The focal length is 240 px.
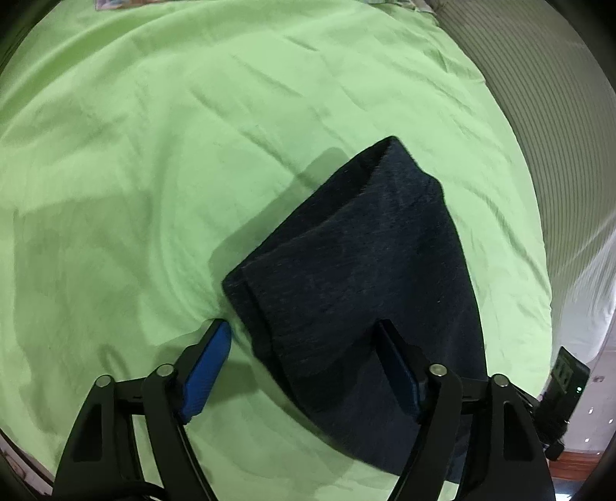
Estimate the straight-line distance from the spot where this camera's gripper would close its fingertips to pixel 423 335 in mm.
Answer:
83

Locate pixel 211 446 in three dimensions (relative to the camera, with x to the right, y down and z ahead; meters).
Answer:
(-0.059, 0.118, 0.106)

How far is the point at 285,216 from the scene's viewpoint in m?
0.127

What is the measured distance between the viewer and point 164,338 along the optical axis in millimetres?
96

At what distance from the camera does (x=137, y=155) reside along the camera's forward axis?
91 mm

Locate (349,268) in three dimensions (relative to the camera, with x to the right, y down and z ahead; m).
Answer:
(0.021, 0.005, 0.115)

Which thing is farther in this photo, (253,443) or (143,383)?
(253,443)

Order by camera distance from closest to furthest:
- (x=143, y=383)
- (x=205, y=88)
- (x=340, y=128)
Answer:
1. (x=143, y=383)
2. (x=205, y=88)
3. (x=340, y=128)

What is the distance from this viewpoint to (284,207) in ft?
0.417

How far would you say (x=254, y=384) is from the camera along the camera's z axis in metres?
0.119

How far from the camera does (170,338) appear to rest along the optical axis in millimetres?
97

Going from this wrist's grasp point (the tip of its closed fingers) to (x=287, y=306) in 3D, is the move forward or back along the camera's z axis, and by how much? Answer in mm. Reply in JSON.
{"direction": "back", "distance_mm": 24}

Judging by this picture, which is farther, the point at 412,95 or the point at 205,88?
the point at 412,95

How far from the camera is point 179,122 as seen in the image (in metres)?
0.099

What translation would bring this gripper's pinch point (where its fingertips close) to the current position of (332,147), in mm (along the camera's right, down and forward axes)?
(17, -106, 10)

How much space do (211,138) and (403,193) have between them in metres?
0.112

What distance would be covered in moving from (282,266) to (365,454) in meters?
0.161

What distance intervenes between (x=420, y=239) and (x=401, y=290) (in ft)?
0.117

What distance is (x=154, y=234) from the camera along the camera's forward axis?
9.8 centimetres

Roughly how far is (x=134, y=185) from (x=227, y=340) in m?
0.091

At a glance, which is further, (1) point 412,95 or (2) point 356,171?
(1) point 412,95

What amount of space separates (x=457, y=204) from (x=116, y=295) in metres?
0.276

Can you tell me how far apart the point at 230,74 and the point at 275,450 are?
0.811 feet

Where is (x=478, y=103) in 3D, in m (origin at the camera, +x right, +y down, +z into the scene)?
(0.250, -0.224, 0.219)

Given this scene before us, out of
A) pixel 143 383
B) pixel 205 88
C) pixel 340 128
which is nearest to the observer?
pixel 143 383

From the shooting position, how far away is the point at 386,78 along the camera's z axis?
0.162 metres

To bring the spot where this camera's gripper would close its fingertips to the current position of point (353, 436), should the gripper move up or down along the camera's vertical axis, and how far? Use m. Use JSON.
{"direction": "down", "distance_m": 0.086}
